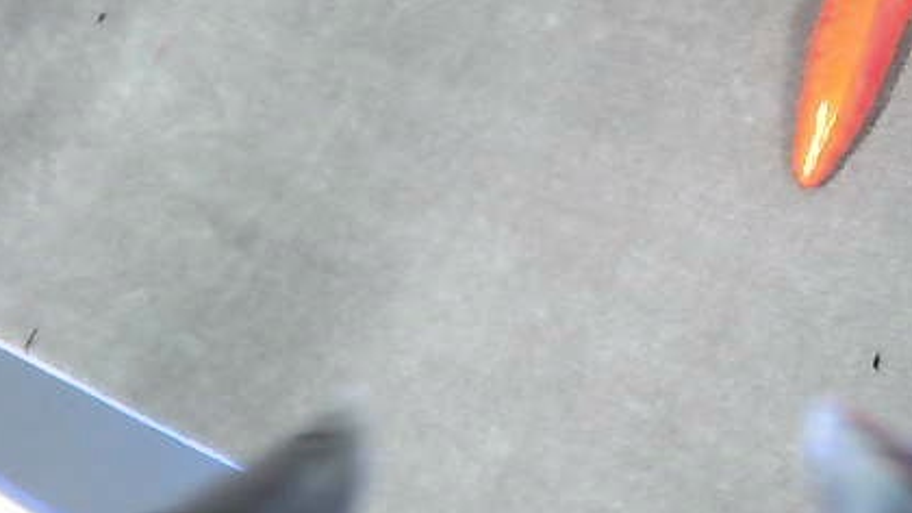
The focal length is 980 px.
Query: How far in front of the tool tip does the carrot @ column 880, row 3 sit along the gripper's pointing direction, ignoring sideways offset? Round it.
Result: About 25 centimeters.
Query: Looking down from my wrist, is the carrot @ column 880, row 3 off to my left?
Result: No.
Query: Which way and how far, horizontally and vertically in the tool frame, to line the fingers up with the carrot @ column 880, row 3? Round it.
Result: Right: 10 centimeters; up: 2 centimeters.
